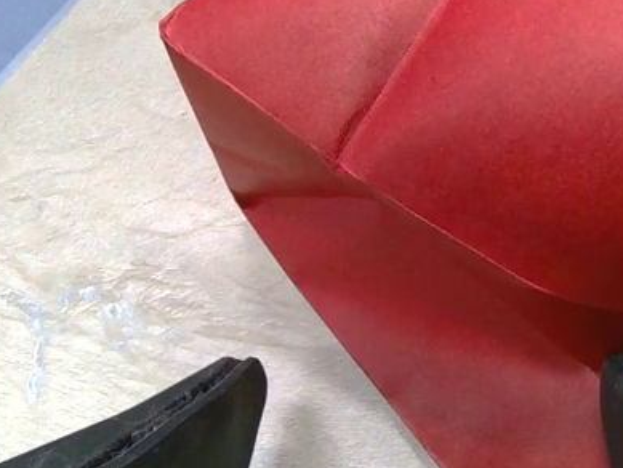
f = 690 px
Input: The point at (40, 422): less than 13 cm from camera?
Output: Nope.
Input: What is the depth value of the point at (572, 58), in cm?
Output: About 11 cm.
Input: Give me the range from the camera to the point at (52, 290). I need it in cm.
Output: About 21 cm.
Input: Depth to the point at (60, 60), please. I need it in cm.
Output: About 25 cm.
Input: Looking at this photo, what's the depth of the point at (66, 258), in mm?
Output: About 215 mm.
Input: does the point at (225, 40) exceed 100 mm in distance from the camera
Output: Yep.
